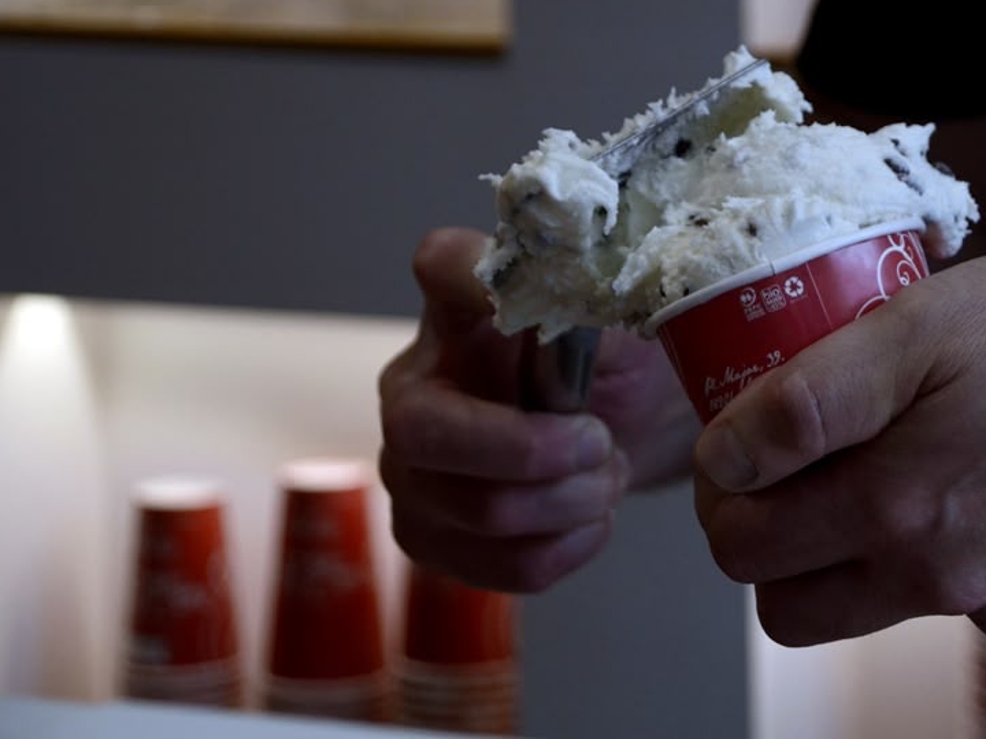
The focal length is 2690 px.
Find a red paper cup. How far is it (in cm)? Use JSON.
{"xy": [781, 307], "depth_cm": 74.6}
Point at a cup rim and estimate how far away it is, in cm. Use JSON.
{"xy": [777, 266], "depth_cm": 74.3}
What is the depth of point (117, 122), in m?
1.588
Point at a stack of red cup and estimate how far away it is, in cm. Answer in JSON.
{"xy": [326, 597], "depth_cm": 161.9}
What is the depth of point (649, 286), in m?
0.767
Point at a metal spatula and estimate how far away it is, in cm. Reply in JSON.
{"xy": [582, 342], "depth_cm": 88.3}
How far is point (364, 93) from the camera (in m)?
1.532
